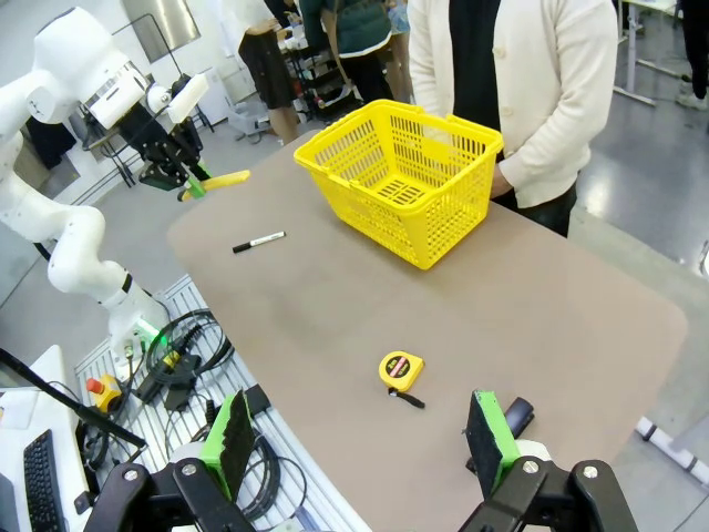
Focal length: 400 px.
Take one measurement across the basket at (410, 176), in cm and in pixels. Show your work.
Physical size: about 28.2 cm
Opposite edges: (360, 232), (433, 115)
Apparent size = sqrt((433 - 360)^2 + (232 - 115)^2) = 138 px
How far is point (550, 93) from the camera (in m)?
0.639
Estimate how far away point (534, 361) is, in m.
0.566
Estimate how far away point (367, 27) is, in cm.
189.9
